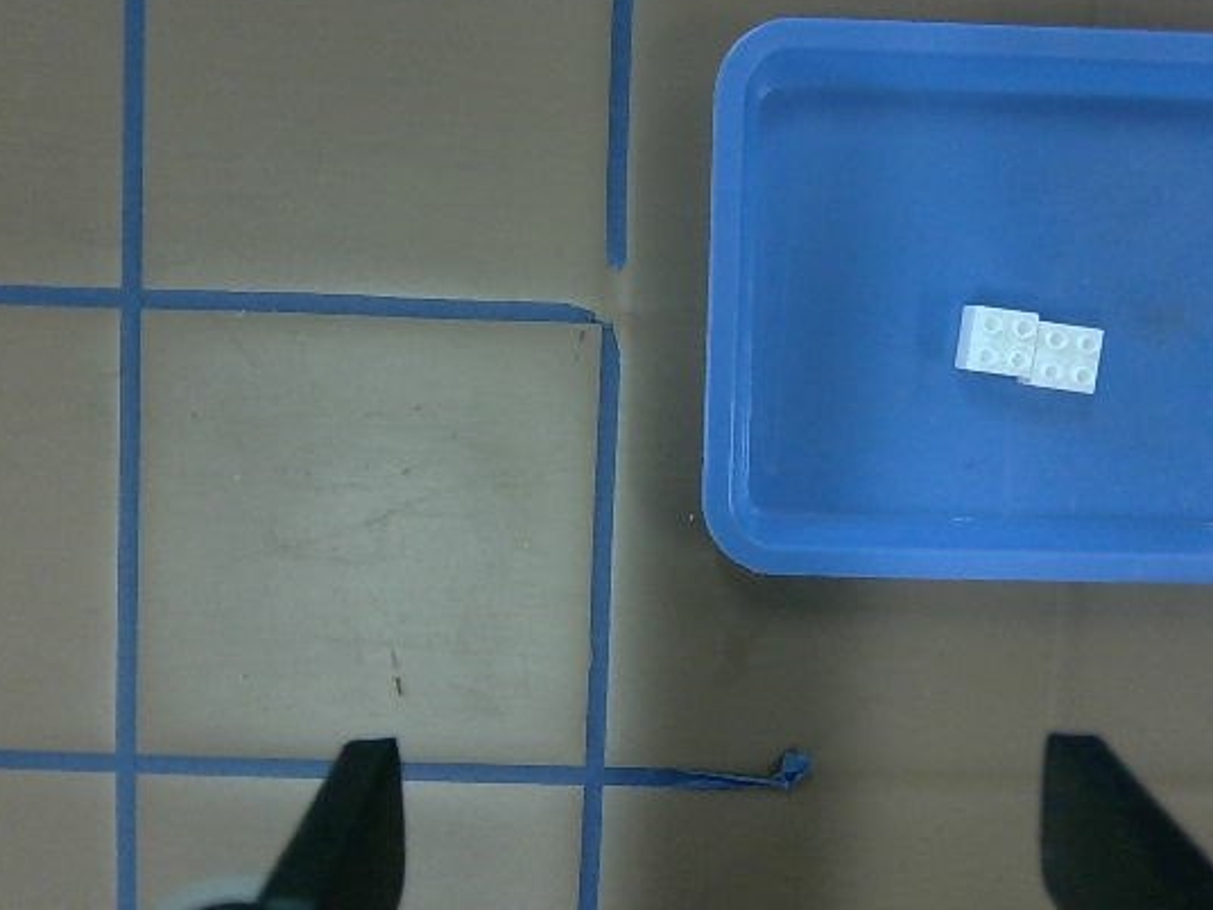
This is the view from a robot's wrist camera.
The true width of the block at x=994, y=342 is 0.035 m.
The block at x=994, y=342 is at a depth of 0.518 m.
